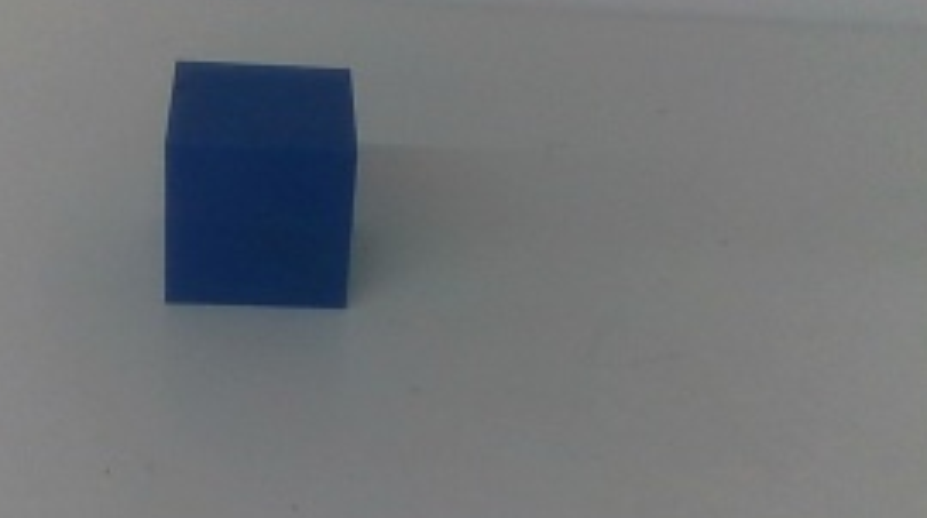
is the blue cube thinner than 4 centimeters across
no

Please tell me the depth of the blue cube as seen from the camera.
approx. 41.3 centimeters

